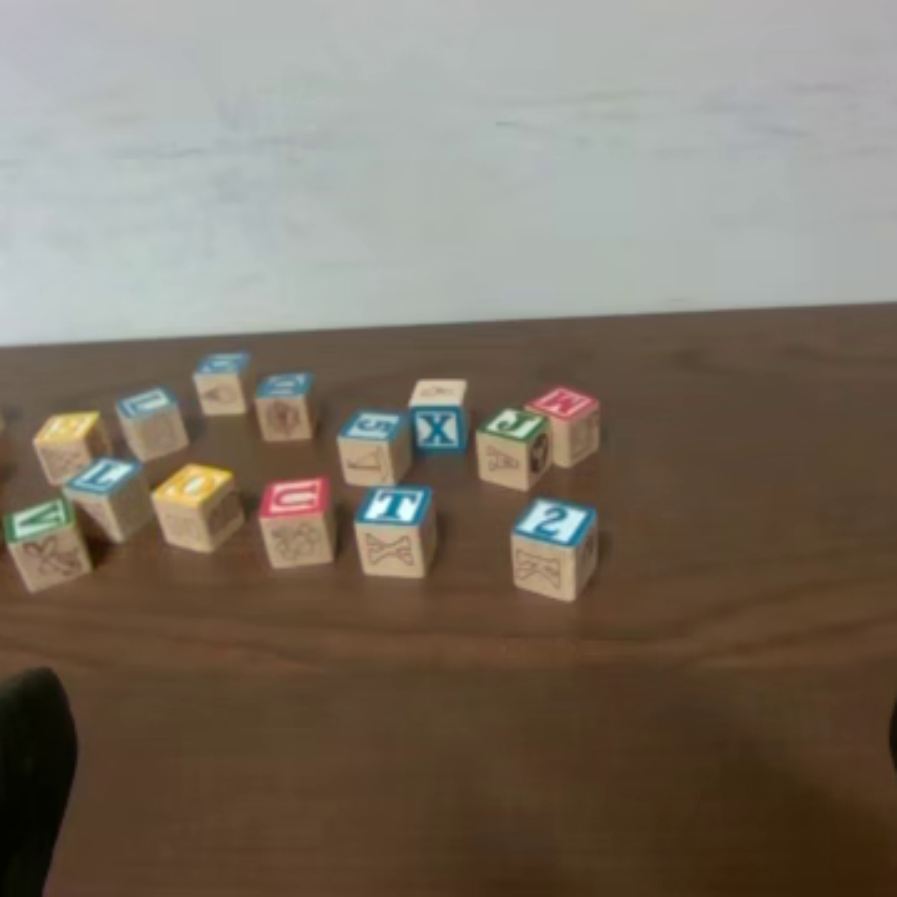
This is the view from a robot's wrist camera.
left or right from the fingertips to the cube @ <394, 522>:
Left
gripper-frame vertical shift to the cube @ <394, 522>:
Down by 10.9 centimeters
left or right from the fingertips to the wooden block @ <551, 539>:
Right
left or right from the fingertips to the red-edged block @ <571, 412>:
Right
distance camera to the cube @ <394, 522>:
36.0 centimeters
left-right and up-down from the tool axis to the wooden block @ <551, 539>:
Right by 3.4 centimeters / down by 10.6 centimeters
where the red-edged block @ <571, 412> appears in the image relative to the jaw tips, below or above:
Above
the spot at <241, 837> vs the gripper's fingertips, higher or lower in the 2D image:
Lower
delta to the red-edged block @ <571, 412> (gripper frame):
Right by 5.3 centimeters / down by 9.2 centimeters / forward by 32.9 centimeters
